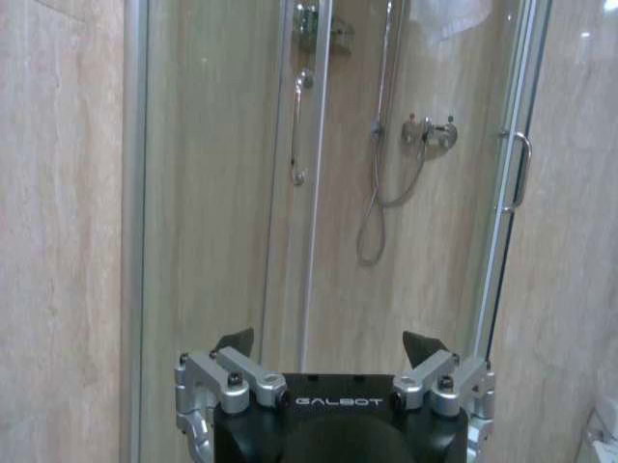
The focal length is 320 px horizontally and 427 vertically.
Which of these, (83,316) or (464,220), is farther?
(464,220)

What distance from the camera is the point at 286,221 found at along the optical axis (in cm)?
58.1

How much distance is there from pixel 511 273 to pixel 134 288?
1133mm

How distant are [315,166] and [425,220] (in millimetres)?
757

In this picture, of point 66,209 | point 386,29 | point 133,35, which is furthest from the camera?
point 386,29

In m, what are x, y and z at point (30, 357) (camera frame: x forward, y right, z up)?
(0.568, -0.516, -0.166)

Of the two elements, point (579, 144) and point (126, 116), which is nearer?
point (126, 116)

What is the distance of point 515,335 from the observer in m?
1.11

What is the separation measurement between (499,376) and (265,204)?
95.1cm

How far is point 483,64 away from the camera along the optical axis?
110.4 cm

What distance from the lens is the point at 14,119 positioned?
0.51 meters

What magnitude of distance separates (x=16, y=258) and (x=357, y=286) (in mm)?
1048

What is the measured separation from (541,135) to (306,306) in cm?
95.2

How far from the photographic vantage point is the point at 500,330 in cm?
110.2

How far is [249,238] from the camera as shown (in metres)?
0.60

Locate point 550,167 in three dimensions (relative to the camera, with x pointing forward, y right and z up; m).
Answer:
(1.042, 0.777, 0.168)

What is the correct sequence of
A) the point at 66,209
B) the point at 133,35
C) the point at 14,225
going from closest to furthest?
the point at 14,225
the point at 66,209
the point at 133,35

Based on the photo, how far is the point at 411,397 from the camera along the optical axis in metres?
0.12

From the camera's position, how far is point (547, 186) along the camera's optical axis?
1.05 meters

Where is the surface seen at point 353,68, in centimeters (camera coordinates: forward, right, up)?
(129.0, 15.7, 50.9)

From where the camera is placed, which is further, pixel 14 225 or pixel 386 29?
pixel 386 29

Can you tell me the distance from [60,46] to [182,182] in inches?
10.34

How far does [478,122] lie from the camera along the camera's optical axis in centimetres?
111.8
